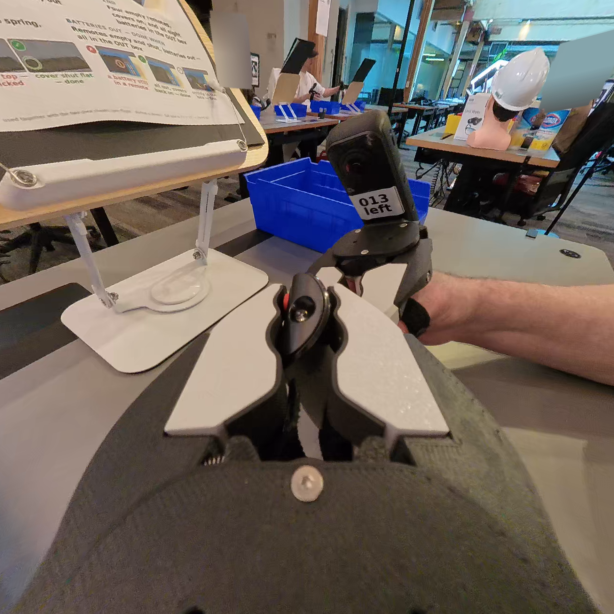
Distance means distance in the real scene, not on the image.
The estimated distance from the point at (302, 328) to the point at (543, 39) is 782 centimetres.
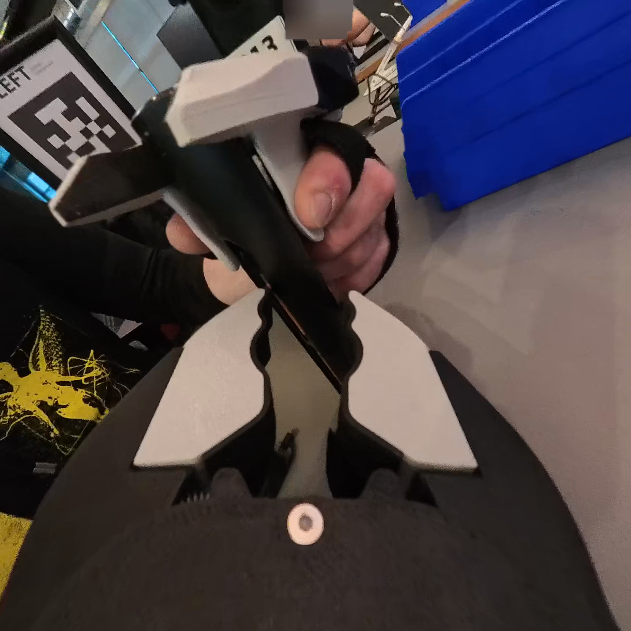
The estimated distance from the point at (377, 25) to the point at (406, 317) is 126 centimetres.
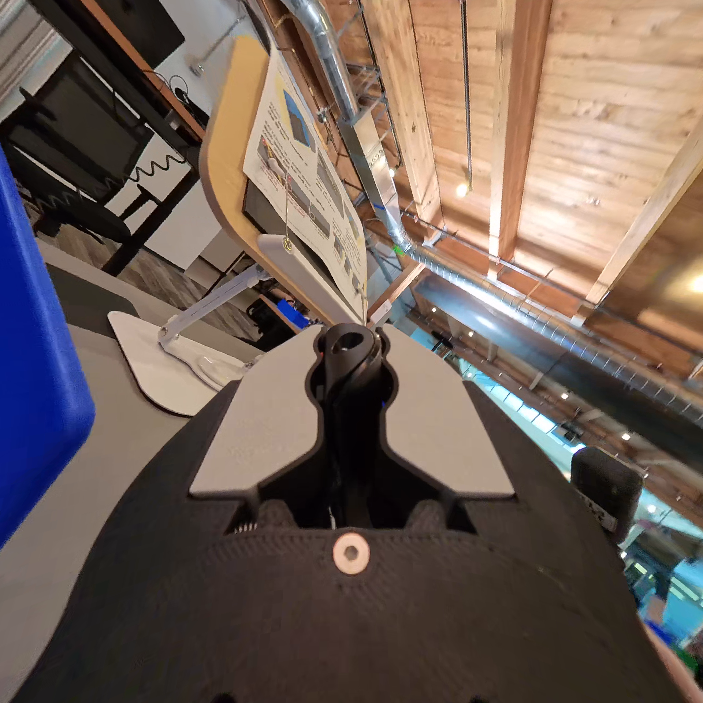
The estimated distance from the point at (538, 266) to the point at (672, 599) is 525 centimetres.
